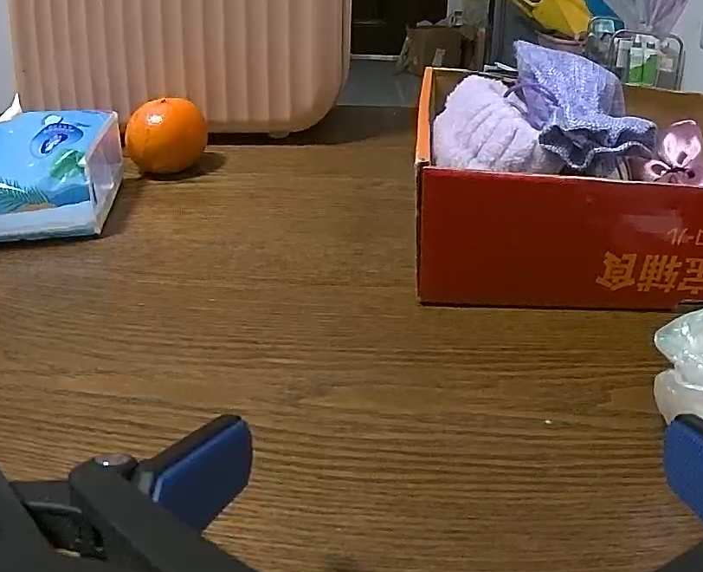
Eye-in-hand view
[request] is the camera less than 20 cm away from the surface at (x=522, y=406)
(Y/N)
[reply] N
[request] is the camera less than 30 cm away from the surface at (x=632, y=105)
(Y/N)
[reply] N
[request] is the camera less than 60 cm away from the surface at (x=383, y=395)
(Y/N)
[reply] Y
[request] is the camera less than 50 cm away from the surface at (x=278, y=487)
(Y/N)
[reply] Y
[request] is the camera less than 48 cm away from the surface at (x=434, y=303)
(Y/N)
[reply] Y
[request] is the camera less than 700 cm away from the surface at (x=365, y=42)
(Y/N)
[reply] Y
